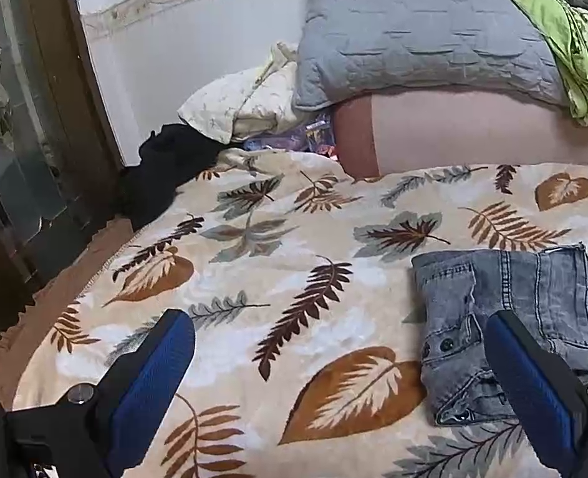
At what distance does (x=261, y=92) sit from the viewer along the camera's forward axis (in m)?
0.84

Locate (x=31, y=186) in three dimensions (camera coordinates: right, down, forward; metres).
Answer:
(-0.818, -0.139, 0.974)

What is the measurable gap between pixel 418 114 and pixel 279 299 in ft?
1.61

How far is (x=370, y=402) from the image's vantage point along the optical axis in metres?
0.36

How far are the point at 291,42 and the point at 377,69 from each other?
15.23 inches

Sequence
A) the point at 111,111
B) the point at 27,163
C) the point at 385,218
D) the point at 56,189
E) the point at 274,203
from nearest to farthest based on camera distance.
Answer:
1. the point at 385,218
2. the point at 274,203
3. the point at 27,163
4. the point at 56,189
5. the point at 111,111

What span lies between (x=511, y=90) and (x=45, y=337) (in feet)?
3.17

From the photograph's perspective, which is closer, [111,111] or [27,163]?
[27,163]

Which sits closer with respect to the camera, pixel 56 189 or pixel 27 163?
pixel 27 163

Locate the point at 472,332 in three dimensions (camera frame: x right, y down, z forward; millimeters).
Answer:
(167, 92, 329)

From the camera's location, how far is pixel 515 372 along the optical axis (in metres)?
0.09

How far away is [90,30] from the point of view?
1064mm

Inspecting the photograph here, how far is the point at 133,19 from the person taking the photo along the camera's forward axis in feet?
3.51

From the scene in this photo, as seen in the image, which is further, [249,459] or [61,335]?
[61,335]

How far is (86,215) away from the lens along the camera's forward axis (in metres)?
1.19

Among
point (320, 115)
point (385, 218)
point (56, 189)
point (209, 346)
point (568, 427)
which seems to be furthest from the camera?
point (56, 189)

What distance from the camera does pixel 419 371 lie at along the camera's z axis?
0.38 meters

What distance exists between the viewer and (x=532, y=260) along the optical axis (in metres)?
0.39

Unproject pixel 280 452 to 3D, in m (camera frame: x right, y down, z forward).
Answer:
(-0.018, 0.207, 0.331)

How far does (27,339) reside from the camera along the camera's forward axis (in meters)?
0.51

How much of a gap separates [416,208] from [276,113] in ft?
1.26

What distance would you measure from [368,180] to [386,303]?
0.38 meters

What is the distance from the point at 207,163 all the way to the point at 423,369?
735 millimetres
